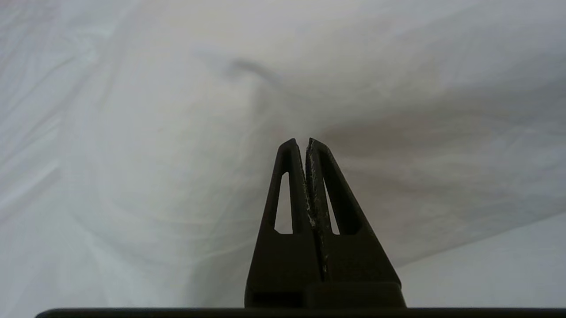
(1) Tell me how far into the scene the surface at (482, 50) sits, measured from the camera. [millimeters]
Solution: approximately 116 millimeters
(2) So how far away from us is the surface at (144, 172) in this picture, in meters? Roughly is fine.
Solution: approximately 0.16 meters
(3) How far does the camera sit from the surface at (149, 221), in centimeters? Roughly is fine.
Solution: approximately 16 centimeters
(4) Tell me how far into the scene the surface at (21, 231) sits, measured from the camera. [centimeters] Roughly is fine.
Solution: approximately 27 centimeters
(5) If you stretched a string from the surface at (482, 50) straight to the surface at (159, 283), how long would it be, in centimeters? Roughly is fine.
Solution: approximately 20 centimeters
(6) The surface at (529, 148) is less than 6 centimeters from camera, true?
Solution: no
